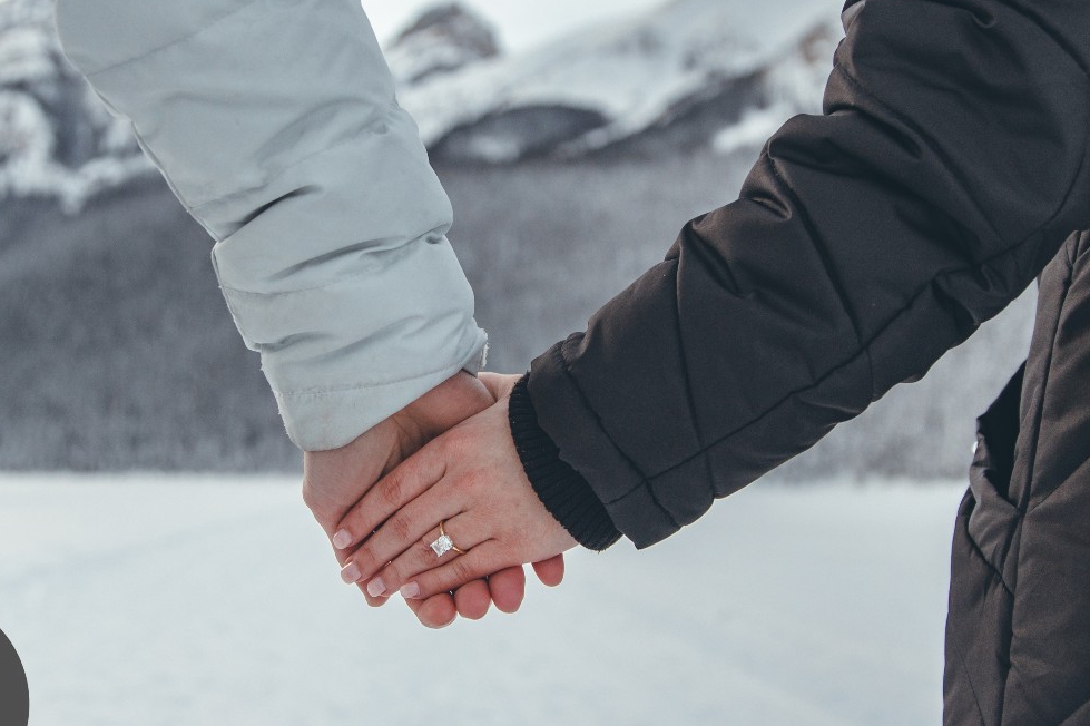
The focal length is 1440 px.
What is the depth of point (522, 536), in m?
0.80
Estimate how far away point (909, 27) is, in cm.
61.7
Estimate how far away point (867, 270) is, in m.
0.63
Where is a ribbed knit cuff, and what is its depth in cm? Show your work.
Position in the image: (556, 477)
Opposite edges: (508, 398), (601, 549)
Span in the image = √((601 - 508)² + (549 - 398)²) = 177 px
Physical span ≈ 9.3 cm
Depth = focal length × physical span / span in the image = 1440 × 9.3 / 177 = 75.7 cm
